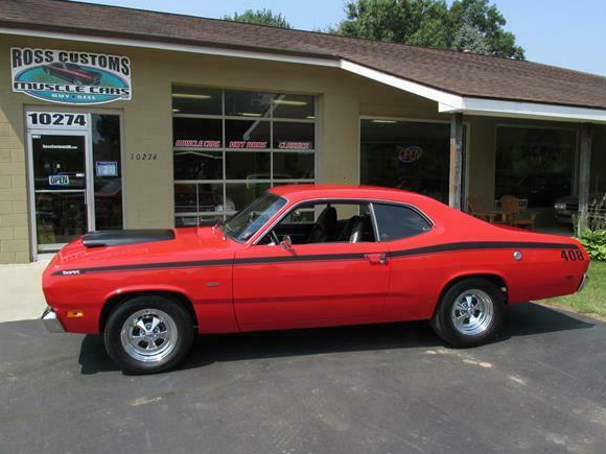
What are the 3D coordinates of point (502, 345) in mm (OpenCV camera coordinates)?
(1950, 1167, 5175)

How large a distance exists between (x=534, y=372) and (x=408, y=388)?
1.22 metres

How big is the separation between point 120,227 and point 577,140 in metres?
13.0

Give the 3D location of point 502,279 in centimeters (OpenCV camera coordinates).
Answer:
(191, 50, 506)

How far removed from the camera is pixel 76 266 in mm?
4189

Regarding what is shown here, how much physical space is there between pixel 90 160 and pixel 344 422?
744 centimetres

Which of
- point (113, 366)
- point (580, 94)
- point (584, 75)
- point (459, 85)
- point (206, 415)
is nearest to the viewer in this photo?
point (206, 415)

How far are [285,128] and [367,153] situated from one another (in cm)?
206

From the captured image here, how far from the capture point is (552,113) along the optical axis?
844 centimetres

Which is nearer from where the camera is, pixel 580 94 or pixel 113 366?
pixel 113 366

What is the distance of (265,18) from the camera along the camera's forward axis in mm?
48289

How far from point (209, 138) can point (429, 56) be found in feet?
19.3

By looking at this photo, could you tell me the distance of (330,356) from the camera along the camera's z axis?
482 cm

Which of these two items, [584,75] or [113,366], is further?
[584,75]

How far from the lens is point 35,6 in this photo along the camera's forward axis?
979 cm

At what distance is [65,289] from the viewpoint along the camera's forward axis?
4.13 metres

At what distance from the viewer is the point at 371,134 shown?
39.5ft

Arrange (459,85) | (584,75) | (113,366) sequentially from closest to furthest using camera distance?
(113,366) < (459,85) < (584,75)

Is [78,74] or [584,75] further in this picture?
[584,75]

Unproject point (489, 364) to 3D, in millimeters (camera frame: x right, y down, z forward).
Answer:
(1646, 1217, 4664)

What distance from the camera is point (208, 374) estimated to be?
4393 millimetres

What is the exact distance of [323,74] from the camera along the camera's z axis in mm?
11022

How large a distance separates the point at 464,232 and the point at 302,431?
2509mm
